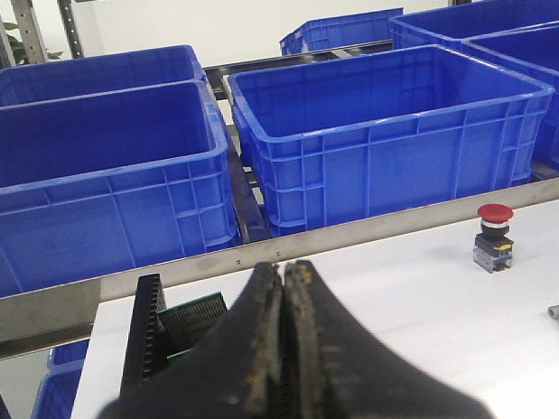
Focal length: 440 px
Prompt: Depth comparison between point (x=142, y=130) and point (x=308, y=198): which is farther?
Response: point (x=142, y=130)

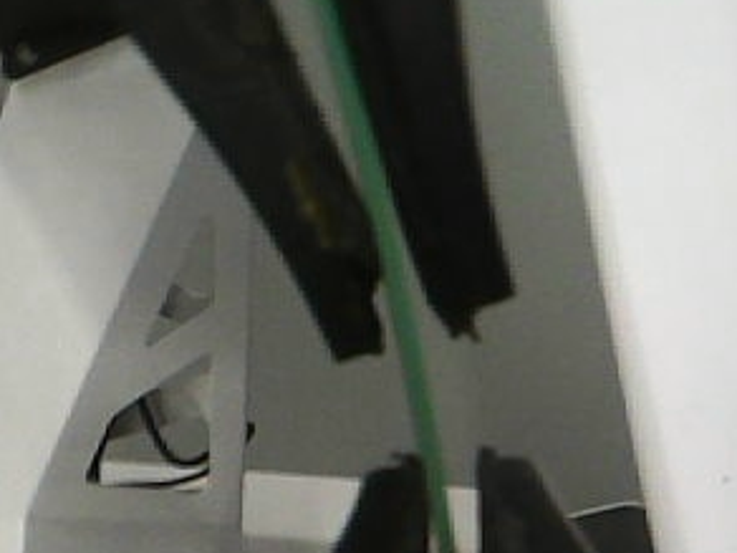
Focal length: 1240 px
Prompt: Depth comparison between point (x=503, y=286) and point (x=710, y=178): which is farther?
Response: point (x=710, y=178)

